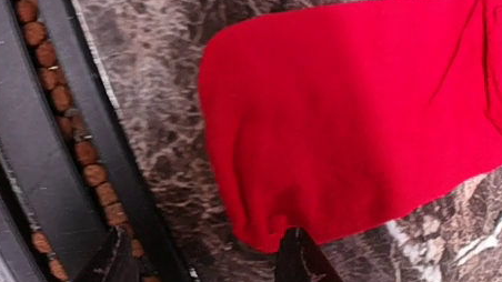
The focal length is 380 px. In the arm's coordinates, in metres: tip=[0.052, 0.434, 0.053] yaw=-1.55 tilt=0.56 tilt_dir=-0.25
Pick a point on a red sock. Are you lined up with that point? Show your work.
Red sock: pixel (350, 112)
Going straight down, the gripper lands at: (188, 194)
Error right in the image: about 0.055 m
Error up in the image: about 0.027 m
Image right, in the arm's axes = (cos(yaw), sin(yaw)) = (cos(-1.55), sin(-1.55)) = (0.021, -1.000)
Image up, in the arm's axes = (-sin(yaw), cos(yaw)) = (1.000, 0.021)
Move = error right * image right + error up * image up = 0.055 * (0.021, -1.000) + 0.027 * (1.000, 0.021) = (0.028, -0.054) m
Target = tip + move = (0.052, 0.434) + (0.028, -0.054) = (0.080, 0.380) m
Length of the move = sqrt(0.028^2 + (-0.054)^2) = 0.061 m
Lined up (within 0.02 m)? 0.061 >= 0.02, so no
